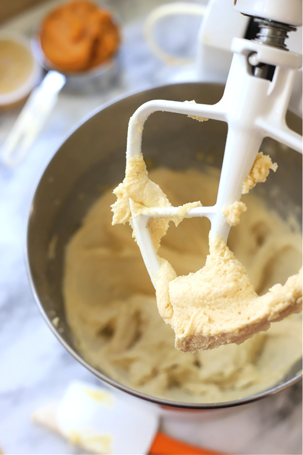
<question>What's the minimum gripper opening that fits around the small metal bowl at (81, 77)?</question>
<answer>8.5 cm.</answer>
